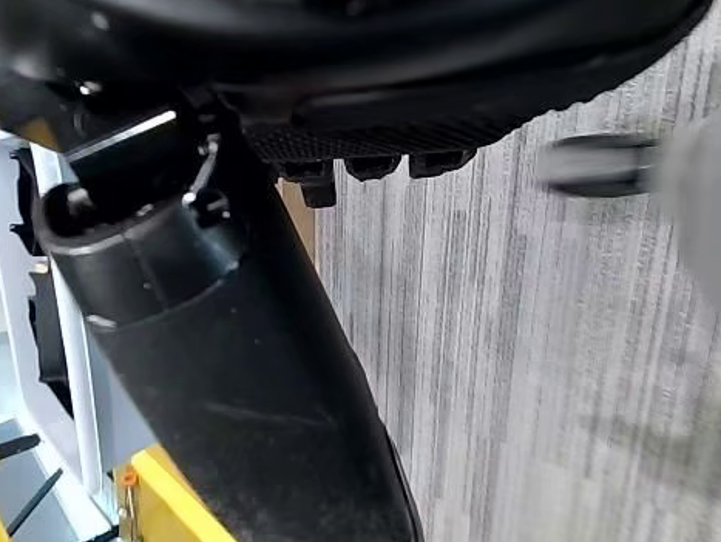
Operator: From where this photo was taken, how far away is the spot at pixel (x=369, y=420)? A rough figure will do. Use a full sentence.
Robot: In this image, the depth of the spot at pixel (x=369, y=420) is roughly 3 in.
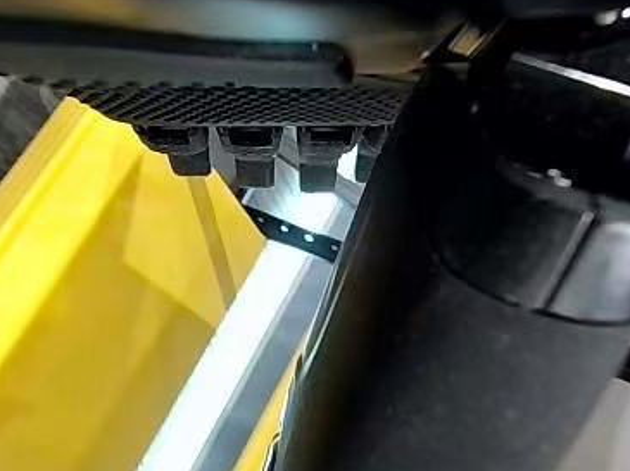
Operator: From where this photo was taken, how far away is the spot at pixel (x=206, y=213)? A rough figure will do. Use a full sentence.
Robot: In this image, the depth of the spot at pixel (x=206, y=213) is roughly 29 in.
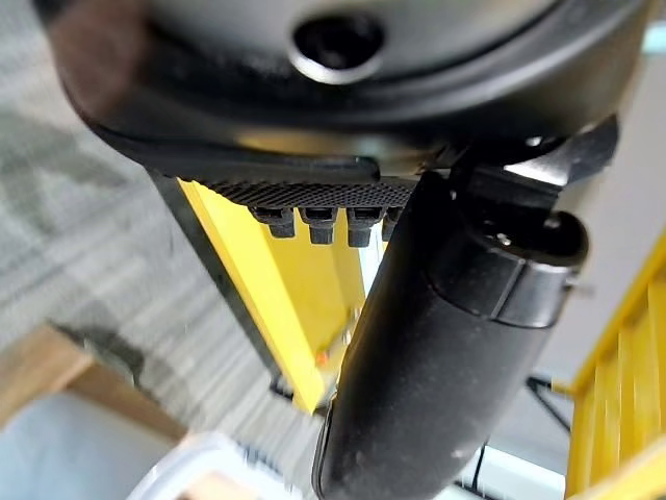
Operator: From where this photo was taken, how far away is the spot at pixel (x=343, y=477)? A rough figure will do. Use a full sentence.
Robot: In this image, the depth of the spot at pixel (x=343, y=477) is roughly 3 in.
